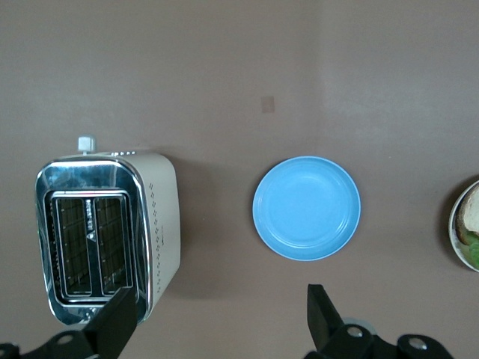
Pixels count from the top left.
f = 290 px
Operator: Looking at the picture, what's the actual width of the blue plate?
1. 130 mm 2. 54 mm 3. 84 mm 4. 201 mm
Robot: 4
Operator: Length of the straight line joining the cream toaster located at (105, 232) and the blue plate located at (306, 206)?
1. 162 mm 2. 75 mm 3. 748 mm 4. 348 mm
Robot: 4
Operator: Depth reading at the blue plate?
1. 310 mm 2. 987 mm 3. 554 mm
Robot: 3
